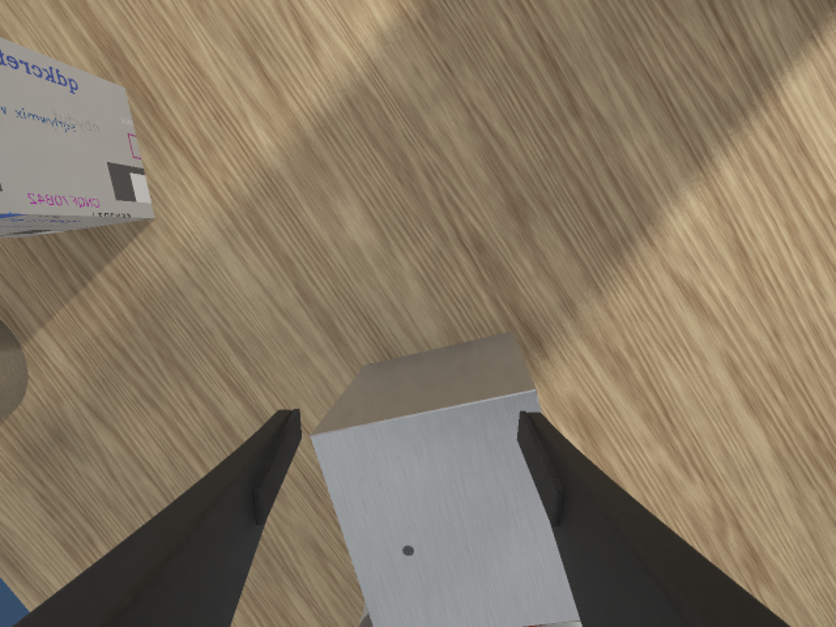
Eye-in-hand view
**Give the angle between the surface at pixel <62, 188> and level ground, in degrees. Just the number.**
90

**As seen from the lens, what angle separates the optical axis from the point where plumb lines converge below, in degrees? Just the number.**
13

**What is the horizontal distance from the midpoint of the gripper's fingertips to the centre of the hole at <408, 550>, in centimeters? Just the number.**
6.3

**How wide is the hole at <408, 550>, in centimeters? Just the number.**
0.4

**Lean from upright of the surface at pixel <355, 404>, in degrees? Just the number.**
0

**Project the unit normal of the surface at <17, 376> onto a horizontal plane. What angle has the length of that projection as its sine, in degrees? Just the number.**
84

